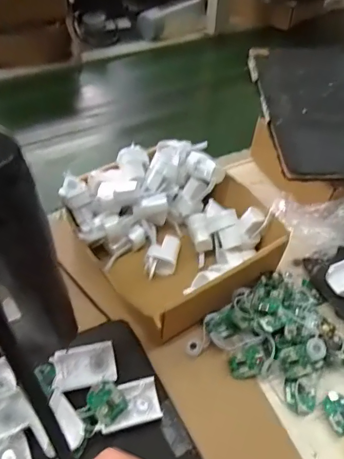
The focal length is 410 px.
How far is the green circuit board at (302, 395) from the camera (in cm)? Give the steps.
Edge pixels: (299, 379), (299, 415)
Real size ≈ 3.4 cm
Apparent size = 415 − 379 = 36 px
Distance = focal length × real size / apparent size = 410 × 3.4 / 36 = 38.7 cm
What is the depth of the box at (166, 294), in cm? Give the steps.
Edge pixels: (130, 315), (265, 209)
Real size ≈ 20.3 cm
Apparent size = √((265 − 130)² + (315 − 209)²) = 172 px
Distance = focal length × real size / apparent size = 410 × 20.3 / 172 = 48.4 cm
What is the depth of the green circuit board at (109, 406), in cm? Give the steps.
Edge pixels: (92, 386), (118, 417)
Real size ≈ 3.5 cm
Apparent size = √((118 − 92)² + (417 − 386)²) = 40 px
Distance = focal length × real size / apparent size = 410 × 3.5 / 40 = 35.9 cm
